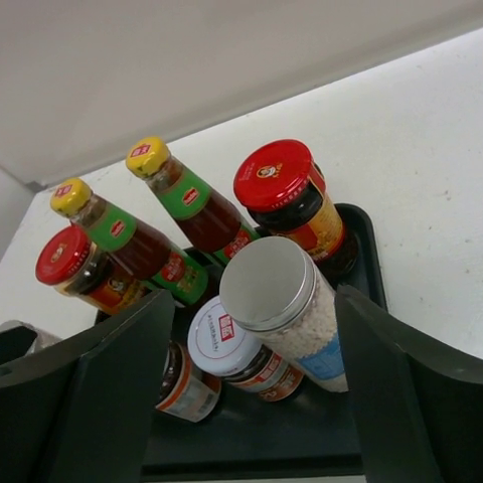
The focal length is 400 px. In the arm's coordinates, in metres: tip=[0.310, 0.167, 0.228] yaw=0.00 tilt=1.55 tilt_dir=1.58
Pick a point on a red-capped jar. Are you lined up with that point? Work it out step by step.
Red-capped jar: at (279, 183)
Going straight down, the gripper lands at: (390, 425)
Offset right in the picture ≈ -0.018 m
Offset up in the picture ≈ 0.137 m
Picture right, in the arm's axes = (cos(yaw), sin(yaw)) = (cos(0.00), sin(0.00)) = (1.000, 0.000)
Picture up, in the arm's axes = (-sin(yaw), cos(yaw)) = (0.000, 1.000)
Move = offset right · picture right + offset up · picture up = -0.018 · (1.000, 0.000) + 0.137 · (0.000, 1.000) = (-0.018, 0.137) m
Target = tip + move = (0.310, 0.167) + (-0.018, 0.137) = (0.292, 0.304) m
Length of the move = √((-0.018)² + 0.137²) = 0.138 m
Lined up (within 0.02 m)? 0.138 ≥ 0.02, so no
